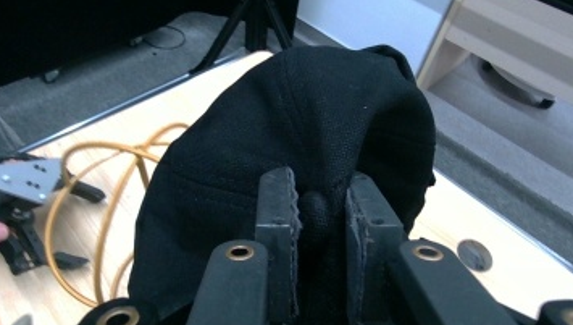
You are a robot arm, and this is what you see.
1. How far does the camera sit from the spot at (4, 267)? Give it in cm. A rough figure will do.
41 centimetres
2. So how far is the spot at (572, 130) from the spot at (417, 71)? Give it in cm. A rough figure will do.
82 centimetres
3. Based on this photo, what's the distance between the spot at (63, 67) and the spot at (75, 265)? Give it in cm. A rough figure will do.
148 centimetres
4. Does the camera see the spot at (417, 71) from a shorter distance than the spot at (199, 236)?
no
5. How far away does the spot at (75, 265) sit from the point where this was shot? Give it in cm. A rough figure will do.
41 centimetres
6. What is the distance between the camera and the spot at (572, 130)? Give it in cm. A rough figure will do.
167 centimetres
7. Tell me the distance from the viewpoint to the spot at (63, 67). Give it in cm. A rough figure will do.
156 centimetres
